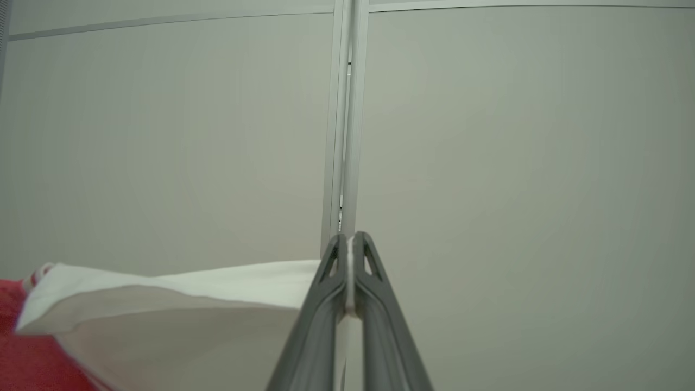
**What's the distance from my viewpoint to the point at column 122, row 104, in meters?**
0.694 meters

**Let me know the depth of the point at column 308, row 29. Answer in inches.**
23.7 inches

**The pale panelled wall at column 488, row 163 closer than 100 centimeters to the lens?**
Yes

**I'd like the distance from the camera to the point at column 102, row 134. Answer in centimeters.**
69.9 centimeters

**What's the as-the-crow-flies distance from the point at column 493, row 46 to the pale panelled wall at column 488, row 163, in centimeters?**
24.2 centimeters

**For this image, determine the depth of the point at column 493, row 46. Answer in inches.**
21.0 inches

